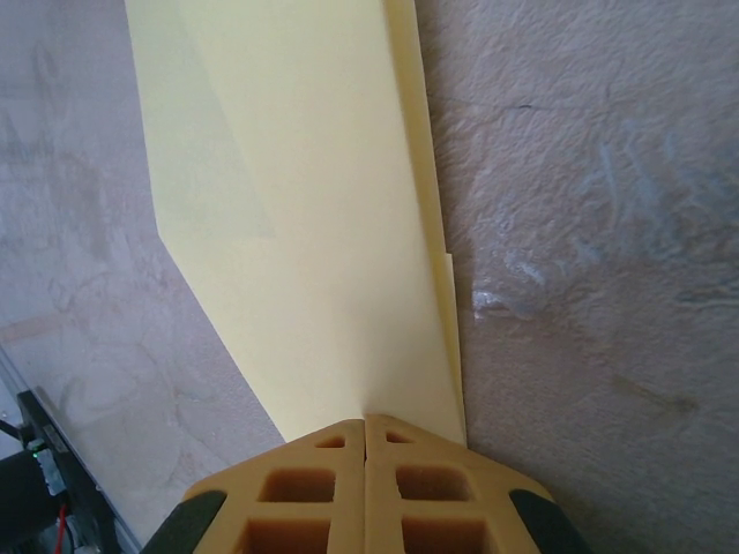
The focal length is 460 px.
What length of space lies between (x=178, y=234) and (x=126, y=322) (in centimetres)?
7.5

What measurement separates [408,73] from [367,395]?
0.059 meters

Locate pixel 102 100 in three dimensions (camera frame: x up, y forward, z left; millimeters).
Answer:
(57, 148, 87)

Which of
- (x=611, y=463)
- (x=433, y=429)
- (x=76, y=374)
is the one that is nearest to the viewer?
(x=611, y=463)

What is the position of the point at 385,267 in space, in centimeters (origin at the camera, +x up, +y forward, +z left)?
(0.1, 7.8, -0.3)

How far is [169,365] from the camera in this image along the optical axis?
164 millimetres

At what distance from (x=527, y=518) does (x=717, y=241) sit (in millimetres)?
39

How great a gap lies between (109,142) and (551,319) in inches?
5.98

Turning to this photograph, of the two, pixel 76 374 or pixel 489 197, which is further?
pixel 76 374

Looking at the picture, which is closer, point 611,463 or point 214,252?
point 611,463

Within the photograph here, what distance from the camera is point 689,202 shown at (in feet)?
0.159

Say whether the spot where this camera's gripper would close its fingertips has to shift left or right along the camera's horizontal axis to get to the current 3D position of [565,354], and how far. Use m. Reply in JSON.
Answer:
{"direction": "right", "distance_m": 0.027}

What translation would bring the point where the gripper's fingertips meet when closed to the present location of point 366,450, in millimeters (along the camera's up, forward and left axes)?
(4, -18, 1)

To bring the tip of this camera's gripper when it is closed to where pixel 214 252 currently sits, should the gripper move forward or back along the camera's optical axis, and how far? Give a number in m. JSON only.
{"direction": "forward", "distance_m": 0.025}

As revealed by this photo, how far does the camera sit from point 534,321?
0.210ft

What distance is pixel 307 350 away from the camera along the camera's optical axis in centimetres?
10.0

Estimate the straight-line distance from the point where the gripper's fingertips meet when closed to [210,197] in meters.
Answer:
0.068

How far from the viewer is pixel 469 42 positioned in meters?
0.061

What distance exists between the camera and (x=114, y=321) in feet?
0.638

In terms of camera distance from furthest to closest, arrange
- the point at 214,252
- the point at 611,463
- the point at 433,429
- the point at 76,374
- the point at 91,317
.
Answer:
1. the point at 76,374
2. the point at 91,317
3. the point at 214,252
4. the point at 433,429
5. the point at 611,463

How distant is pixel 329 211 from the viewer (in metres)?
0.083

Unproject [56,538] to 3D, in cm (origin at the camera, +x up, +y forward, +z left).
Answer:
(-20.2, 34.5, 23.7)

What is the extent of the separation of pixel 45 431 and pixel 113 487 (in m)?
0.140

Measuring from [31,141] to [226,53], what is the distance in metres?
0.179

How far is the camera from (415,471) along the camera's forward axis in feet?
0.235

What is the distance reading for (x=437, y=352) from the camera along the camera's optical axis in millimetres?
76

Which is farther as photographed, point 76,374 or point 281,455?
point 76,374
